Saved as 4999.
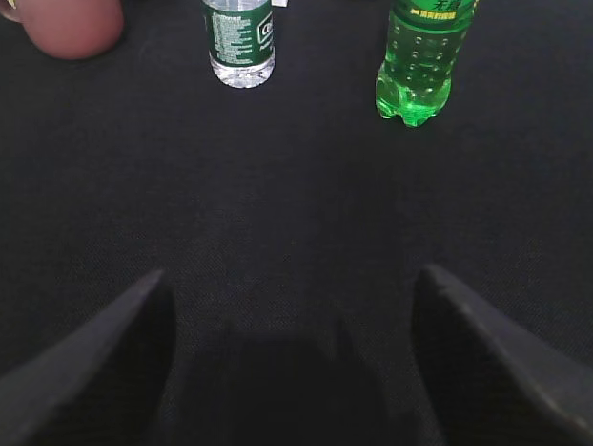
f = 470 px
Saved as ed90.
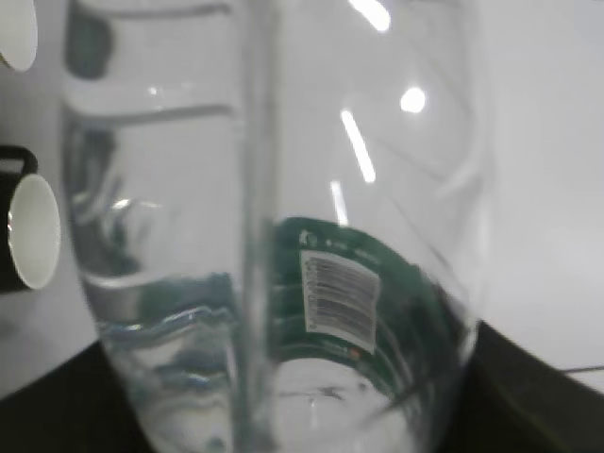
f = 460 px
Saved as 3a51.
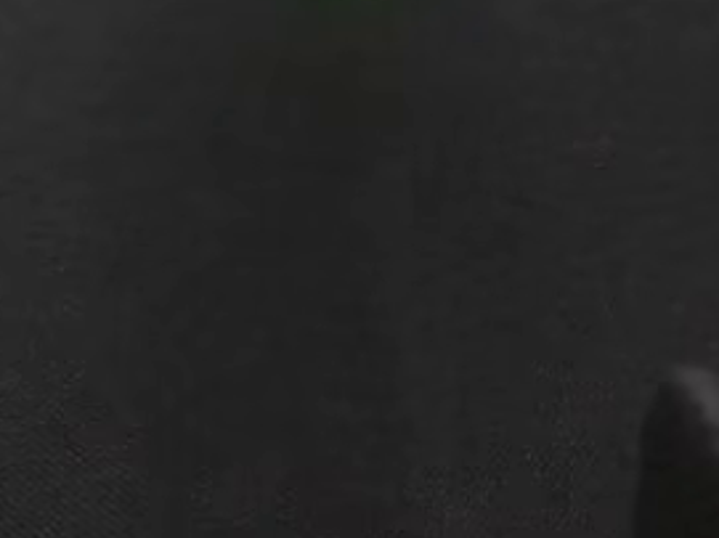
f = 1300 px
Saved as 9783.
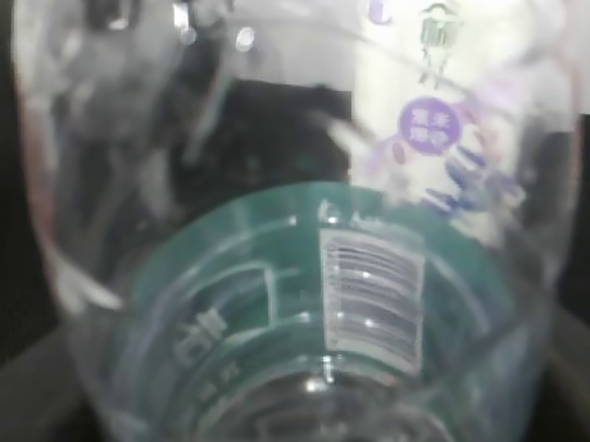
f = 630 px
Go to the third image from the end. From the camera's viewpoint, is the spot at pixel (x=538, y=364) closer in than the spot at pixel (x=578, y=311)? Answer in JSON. {"value": true}
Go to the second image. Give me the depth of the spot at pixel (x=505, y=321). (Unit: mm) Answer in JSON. {"value_mm": 378}
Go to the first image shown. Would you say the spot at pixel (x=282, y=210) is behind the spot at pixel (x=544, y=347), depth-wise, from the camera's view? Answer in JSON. {"value": true}
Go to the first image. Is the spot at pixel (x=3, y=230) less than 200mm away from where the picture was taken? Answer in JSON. {"value": false}
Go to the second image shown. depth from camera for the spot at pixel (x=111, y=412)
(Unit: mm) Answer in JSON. {"value_mm": 66}
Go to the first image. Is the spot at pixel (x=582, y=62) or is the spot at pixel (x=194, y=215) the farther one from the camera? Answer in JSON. {"value": "spot at pixel (x=582, y=62)"}
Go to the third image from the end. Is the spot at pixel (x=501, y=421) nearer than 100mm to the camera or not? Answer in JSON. {"value": true}
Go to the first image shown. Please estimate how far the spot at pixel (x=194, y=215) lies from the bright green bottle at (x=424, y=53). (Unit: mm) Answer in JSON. {"value_mm": 174}
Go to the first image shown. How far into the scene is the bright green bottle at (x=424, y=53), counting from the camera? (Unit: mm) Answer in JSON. {"value_mm": 284}
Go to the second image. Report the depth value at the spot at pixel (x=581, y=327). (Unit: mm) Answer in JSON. {"value_mm": 374}
